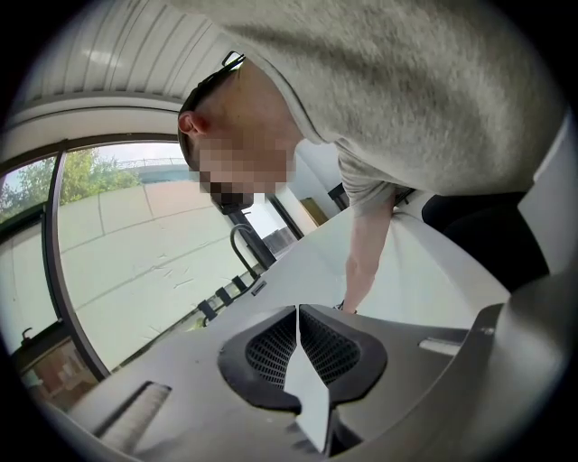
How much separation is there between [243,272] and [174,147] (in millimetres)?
1909

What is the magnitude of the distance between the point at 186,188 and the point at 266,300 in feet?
4.720

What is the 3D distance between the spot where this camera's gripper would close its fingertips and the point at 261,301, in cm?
62.6

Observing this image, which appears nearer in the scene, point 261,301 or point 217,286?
point 261,301

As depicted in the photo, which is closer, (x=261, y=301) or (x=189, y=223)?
(x=261, y=301)

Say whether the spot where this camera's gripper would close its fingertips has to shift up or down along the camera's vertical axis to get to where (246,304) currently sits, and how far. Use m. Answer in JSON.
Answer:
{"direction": "down", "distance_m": 0.298}

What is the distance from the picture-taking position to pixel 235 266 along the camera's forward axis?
1.236m

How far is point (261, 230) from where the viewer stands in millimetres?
1681

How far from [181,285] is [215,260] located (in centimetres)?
36.1

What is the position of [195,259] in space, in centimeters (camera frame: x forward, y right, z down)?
(101.0, -80.8, 24.4)

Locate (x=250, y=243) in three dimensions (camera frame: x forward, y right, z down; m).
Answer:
(1.461, -0.440, 0.137)

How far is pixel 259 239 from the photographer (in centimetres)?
155.4

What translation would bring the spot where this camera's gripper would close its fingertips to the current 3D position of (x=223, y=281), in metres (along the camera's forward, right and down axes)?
(0.979, -0.598, 0.390)

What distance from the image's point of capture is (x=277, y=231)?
74.11 inches

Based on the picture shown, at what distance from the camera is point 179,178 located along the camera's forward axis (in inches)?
48.51

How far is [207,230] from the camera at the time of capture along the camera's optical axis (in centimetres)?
121.3

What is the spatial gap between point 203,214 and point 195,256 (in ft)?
1.547

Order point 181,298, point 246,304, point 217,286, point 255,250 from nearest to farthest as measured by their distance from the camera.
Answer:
point 246,304 < point 181,298 < point 217,286 < point 255,250

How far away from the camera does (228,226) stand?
1.409 metres

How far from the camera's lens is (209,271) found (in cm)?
105.0

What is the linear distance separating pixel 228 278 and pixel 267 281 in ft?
2.033

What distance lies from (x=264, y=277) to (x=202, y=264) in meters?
0.682

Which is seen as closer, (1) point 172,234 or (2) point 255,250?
(1) point 172,234

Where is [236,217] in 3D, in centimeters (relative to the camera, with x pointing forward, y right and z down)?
(147.7, -61.7, -15.7)

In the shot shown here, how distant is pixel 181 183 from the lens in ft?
4.037

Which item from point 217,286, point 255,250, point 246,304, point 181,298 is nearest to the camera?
point 246,304
